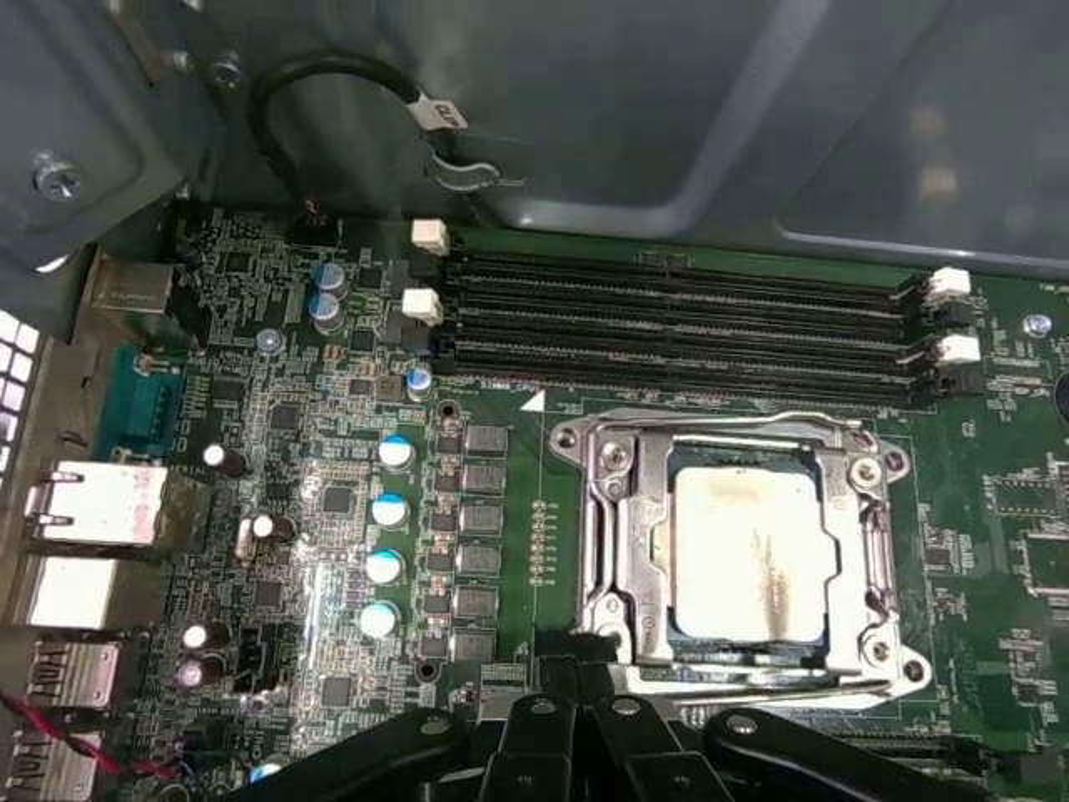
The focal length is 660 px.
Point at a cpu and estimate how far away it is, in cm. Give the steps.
Location: (750, 557)
Endpoints: (754, 466), (754, 642)
Apparent size = 642 − 466 = 176 px
Real size ≈ 4.5 cm
Distance = focal length × real size ÷ apparent size = 660 × 4.5 ÷ 176 = 16.9 cm
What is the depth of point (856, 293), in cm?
19.7
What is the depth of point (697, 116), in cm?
15.5
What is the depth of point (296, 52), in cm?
13.9
